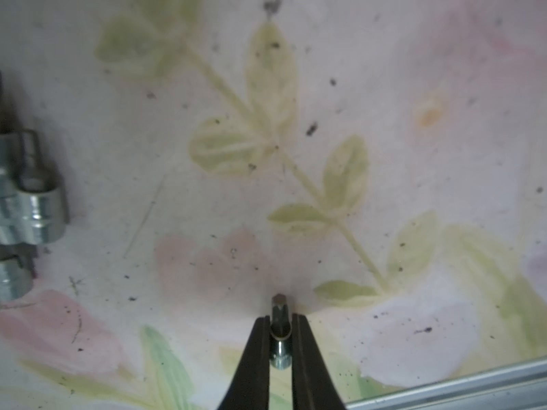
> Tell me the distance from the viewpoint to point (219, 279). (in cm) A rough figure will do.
10 centimetres
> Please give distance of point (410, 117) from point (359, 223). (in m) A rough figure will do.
0.03 metres
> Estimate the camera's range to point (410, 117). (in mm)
63 millimetres
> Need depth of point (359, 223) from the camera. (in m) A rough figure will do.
0.08 metres
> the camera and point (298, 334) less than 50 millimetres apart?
no
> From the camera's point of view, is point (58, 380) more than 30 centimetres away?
no
